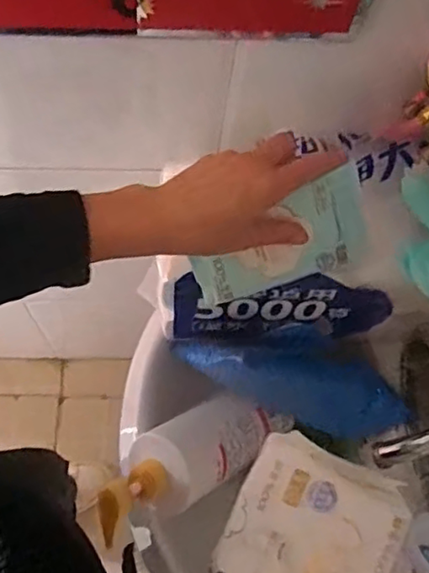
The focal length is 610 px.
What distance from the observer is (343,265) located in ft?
1.791

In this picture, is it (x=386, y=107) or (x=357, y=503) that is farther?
(x=386, y=107)

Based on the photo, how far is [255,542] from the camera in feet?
1.274

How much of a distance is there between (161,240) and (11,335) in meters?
1.065

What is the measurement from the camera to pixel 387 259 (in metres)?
0.541

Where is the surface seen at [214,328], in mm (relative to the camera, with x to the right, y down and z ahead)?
(-2, 43, 680)

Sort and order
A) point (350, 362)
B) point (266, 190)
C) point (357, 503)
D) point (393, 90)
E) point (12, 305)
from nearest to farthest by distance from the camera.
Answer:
point (357, 503)
point (266, 190)
point (393, 90)
point (350, 362)
point (12, 305)

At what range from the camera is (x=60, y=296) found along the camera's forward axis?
4.612 ft

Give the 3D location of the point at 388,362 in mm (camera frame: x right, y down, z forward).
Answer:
(205, 86, 748)

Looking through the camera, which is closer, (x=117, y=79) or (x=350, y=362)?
(x=117, y=79)

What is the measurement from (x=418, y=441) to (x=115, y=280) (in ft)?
3.218

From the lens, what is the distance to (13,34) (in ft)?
1.467

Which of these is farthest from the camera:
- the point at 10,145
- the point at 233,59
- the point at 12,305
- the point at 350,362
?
the point at 12,305

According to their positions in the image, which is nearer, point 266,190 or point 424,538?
point 266,190

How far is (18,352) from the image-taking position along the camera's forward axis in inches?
55.51

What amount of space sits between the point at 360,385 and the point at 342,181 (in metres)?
0.262

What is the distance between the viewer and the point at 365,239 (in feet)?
1.751

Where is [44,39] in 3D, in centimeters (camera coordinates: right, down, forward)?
(-13.4, -19.6, 45.4)

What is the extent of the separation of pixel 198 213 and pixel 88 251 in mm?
83

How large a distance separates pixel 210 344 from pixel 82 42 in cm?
35.8

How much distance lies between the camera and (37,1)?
1.367ft

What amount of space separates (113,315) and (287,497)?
107.0 centimetres

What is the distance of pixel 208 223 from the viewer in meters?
0.438
